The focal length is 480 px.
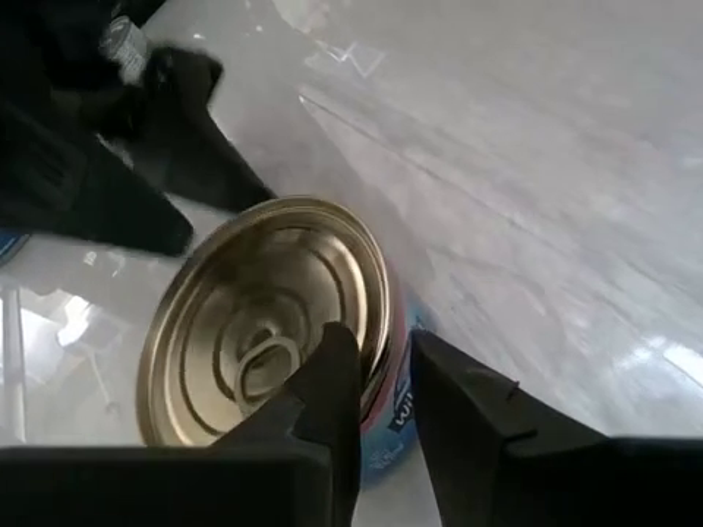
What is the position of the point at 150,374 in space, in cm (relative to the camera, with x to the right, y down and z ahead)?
(-5.9, 3.2, 13.7)

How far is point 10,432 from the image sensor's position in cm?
21.7

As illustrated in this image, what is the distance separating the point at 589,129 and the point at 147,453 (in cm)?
15.1

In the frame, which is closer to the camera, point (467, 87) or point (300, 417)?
point (300, 417)

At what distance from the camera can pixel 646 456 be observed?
37 mm

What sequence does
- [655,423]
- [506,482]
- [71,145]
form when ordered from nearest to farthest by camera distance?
[506,482] < [655,423] < [71,145]

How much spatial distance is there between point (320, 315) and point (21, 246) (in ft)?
0.896

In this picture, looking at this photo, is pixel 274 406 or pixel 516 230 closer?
pixel 274 406

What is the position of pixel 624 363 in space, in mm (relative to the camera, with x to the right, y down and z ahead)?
(64, 24, 113)

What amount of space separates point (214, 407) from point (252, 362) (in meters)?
0.016

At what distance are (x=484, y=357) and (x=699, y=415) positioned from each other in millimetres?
47

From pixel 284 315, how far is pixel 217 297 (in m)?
0.027

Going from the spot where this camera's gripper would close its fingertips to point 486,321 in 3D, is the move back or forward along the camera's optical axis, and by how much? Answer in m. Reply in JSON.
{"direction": "forward", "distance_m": 0.024}

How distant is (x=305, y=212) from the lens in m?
0.137

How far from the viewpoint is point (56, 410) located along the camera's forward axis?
207 mm

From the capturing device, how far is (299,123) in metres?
0.216

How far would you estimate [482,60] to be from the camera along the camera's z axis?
179 millimetres

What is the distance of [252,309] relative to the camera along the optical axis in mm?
138

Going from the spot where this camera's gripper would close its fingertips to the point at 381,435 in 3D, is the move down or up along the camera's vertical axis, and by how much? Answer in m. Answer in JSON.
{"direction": "down", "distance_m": 0.023}

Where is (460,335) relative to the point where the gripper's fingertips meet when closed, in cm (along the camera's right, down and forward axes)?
(2.3, 0.2, 2.6)

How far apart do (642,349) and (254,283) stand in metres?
0.103

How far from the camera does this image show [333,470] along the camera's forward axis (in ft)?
0.210

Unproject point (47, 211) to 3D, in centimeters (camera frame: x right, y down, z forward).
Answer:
(-8.4, -1.4, 12.8)

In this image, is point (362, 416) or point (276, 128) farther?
point (276, 128)

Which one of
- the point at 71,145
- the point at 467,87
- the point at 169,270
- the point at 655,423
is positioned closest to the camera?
the point at 655,423

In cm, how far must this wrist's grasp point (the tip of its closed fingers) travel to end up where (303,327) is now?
2.6

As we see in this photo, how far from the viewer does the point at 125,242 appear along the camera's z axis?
0.134 m
